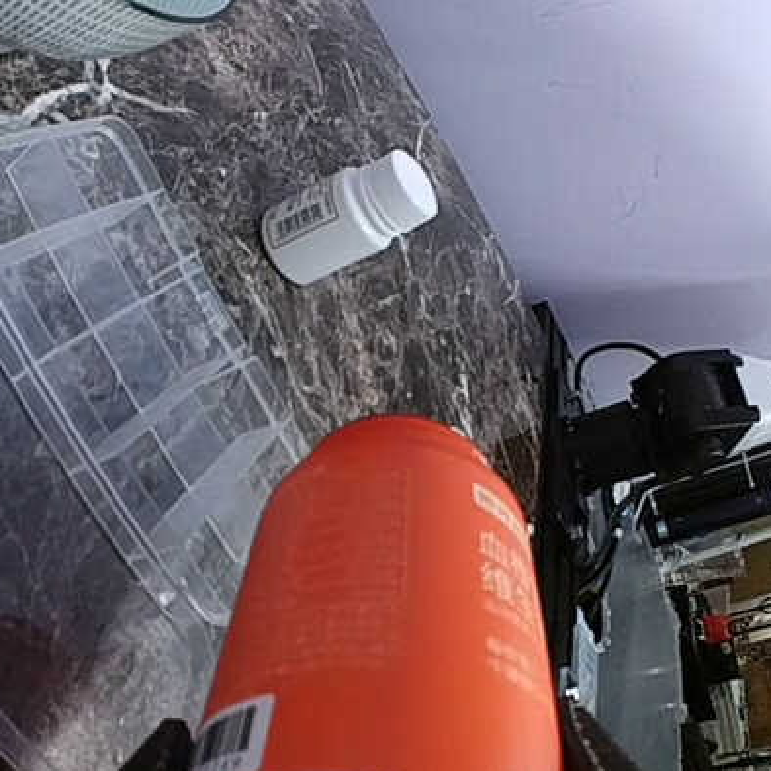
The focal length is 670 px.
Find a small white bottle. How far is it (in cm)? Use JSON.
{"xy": [347, 218], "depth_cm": 23.1}
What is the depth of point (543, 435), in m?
0.51
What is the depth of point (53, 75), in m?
0.17
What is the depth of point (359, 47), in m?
0.45
